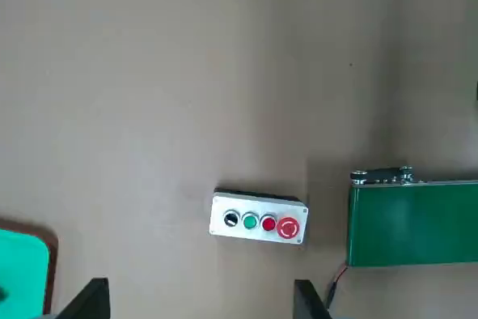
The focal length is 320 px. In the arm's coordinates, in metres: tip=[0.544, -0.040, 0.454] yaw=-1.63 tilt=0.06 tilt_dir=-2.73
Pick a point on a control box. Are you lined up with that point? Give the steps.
Control box: pixel (260, 219)
Going straight down, the gripper lands at: (213, 166)
Error right in the picture ≈ 0.080 m
Error up in the picture ≈ -0.086 m
Picture right, in the arm's axes = (cos(yaw), sin(yaw)) = (cos(-1.63), sin(-1.63)) = (-0.059, -0.998)
Picture up, in the arm's axes = (-sin(yaw), cos(yaw)) = (0.998, -0.059)
Move = error right × picture right + error up × picture up = 0.080 × (-0.059, -0.998) + (-0.086) × (0.998, -0.059) = (-0.091, -0.075) m
Target = tip + move = (0.544, -0.040) + (-0.091, -0.075) = (0.453, -0.115) m
Length of the move = √((-0.091)² + (-0.075)²) = 0.118 m
Lined up (within 0.02 m)? 0.118 ≥ 0.02, so no
